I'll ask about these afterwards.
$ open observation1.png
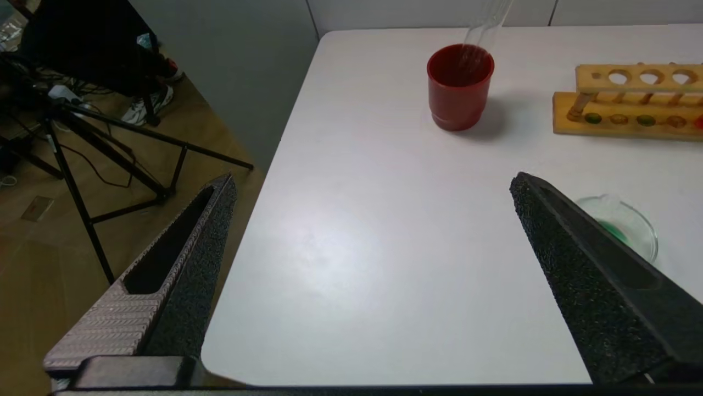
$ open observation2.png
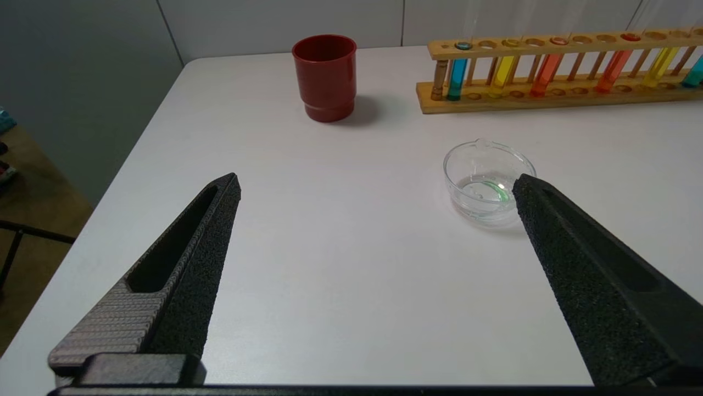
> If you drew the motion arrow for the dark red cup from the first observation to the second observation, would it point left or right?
left
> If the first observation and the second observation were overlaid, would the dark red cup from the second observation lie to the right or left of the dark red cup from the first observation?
left
